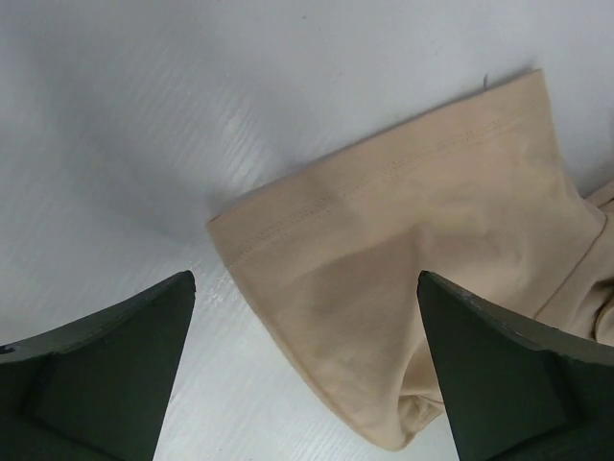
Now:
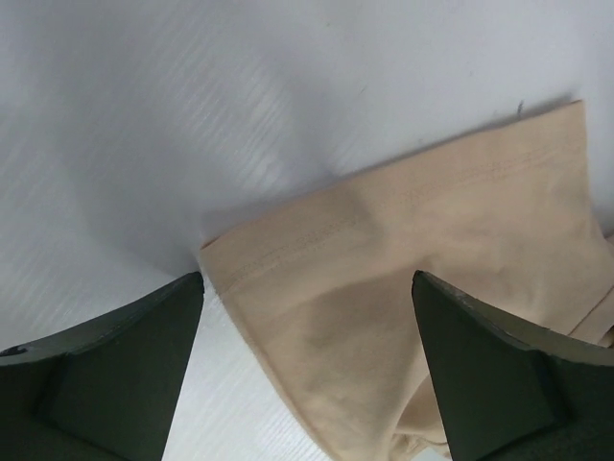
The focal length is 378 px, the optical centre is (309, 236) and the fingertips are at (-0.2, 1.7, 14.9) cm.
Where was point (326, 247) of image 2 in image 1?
[321, 219]
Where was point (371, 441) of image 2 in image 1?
[380, 399]
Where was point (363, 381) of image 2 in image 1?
[366, 343]
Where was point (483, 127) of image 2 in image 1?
[452, 99]
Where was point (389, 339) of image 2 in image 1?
[387, 301]
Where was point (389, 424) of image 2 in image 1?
[395, 381]
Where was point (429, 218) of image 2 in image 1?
[413, 187]
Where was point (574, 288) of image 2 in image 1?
[557, 244]
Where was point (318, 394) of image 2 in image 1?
[327, 359]
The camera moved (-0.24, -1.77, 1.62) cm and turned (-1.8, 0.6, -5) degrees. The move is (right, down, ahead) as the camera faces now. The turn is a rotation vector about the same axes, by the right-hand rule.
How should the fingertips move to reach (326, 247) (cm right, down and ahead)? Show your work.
In image 1: (321, 219)
Lens distortion: small
With the camera's turn undone = (321, 219) rotated by (1.8, -0.6, 5) degrees = (319, 208)
Shift in y = 208 − 247 = -39 px
Pixels from centre = 208 − 236 = -28 px
Depth = (focal length × move down − pixels from centre × move ahead) / shift = (378 × (-1.77) − (-28) × 1.62) / (-39) = (-669.06 − (-45.36)) / (-39) = -623.7 / (-39) = 16.0 cm
Right of the camera = (x − centre x) × depth / focal length = (326 − 309) × 16.0 / 378 = 0.7 cm
Down from the camera = (y − centre y) × depth / focal length = (247 − 236) × 16.0 / 378 = 0.5 cm
From the fingertips = (right, down, depth) − fingertips = (0.7, 0.5, 16.0) − (-0.2, 1.7, 14.9) = (0.9, -1.2, 1.1) cm
Between the fingers? no
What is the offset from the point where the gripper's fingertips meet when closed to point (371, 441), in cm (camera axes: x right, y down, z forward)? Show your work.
In image 1: (380, 399)
Lens distortion: small
With the camera's turn undone = (380, 399) rotated by (1.8, -0.6, 5) degrees = (361, 390)
Shift in y = 390 − 441 = -51 px
Pixels from centre = 390 − 236 = 154 px
Depth = (focal length × move down − pixels from centre × move ahead) / shift = (378 × (-1.77) − 154 × 1.62) / (-51) = (-669.06 − 249.48) / (-51) = -918.54 / (-51) = 18.0 cm
Right of the camera = (x − centre x) × depth / focal length = (371 − 309) × 18.0 / 378 = 3.0 cm
Down from the camera = (y − centre y) × depth / focal length = (441 − 236) × 18.0 / 378 = 9.8 cm
From the fingertips = (right, down, depth) − fingertips = (3.0, 9.8, 18.0) − (-0.2, 1.7, 14.9) = (3.2, 8.1, 3.1) cm
Between the fingers? no
